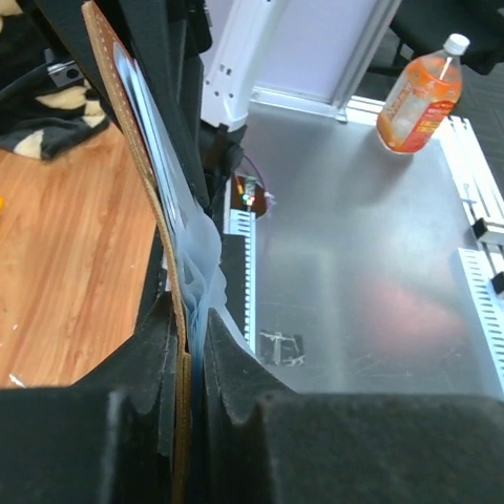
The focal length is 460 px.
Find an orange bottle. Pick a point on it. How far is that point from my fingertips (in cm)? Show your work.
Where the fingertips would meet: pixel (192, 313), depth ≈ 14.9 cm
Orange bottle: pixel (423, 97), depth ≈ 74.1 cm
Forward = object depth - fingertip depth = 74.1 - 14.9 = 59.2 cm
Right of the fingertips ≈ 37.7 cm
Down from the fingertips ≈ -28.1 cm
Total distance = √(forward² + right² + down²) = √(59.2² + 37.7² + (-28.1)²) = 75.6 cm
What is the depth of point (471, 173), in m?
0.848
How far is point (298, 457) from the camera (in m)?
0.034
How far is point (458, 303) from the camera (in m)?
0.661
